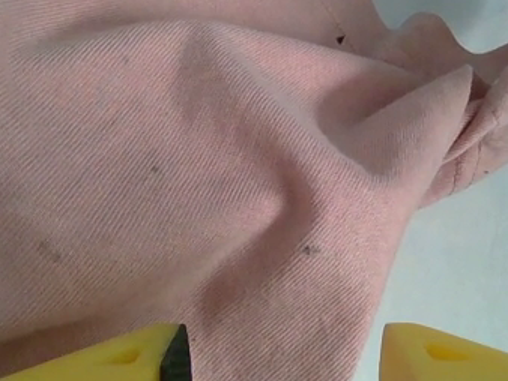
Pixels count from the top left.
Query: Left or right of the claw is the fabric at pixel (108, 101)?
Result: left
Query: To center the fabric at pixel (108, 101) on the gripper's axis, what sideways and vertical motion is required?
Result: 1.5 inches to the left, 0.8 inches up
